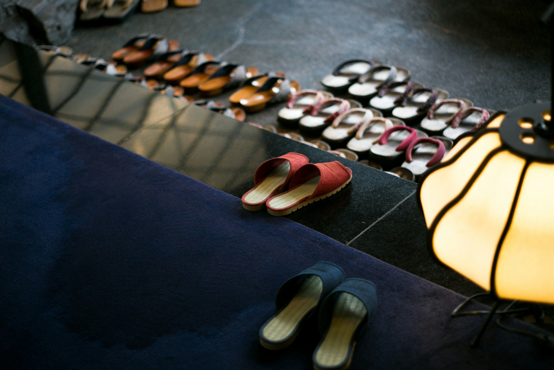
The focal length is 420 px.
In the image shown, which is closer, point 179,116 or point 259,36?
point 179,116

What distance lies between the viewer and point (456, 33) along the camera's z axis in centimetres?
318

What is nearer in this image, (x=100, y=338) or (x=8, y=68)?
(x=100, y=338)

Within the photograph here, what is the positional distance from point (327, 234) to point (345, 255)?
120mm

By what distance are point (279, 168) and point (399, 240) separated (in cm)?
55

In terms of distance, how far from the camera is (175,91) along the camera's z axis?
288cm

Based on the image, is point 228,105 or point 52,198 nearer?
point 52,198

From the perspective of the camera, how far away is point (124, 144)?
80.2 inches

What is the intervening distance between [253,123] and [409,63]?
1220 mm

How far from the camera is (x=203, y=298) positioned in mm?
1275

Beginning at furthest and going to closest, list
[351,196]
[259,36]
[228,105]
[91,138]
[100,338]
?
[259,36]
[228,105]
[91,138]
[351,196]
[100,338]

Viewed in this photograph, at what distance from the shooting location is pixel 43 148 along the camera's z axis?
6.81 feet

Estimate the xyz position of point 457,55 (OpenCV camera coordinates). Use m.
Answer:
(1.24, -0.89, 2.92)

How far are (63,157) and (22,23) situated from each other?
258 cm

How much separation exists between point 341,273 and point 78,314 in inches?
31.3

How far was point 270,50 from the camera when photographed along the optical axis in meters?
3.34

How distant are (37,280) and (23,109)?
1.41 meters

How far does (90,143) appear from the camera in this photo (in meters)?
2.06

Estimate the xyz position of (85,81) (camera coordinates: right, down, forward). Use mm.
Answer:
(-1186, -638, 2621)

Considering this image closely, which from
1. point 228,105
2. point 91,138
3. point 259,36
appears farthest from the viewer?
point 259,36

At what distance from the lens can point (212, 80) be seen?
2.84m

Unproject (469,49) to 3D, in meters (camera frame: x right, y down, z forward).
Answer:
(1.34, -0.94, 2.95)

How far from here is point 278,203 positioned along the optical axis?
1520 millimetres
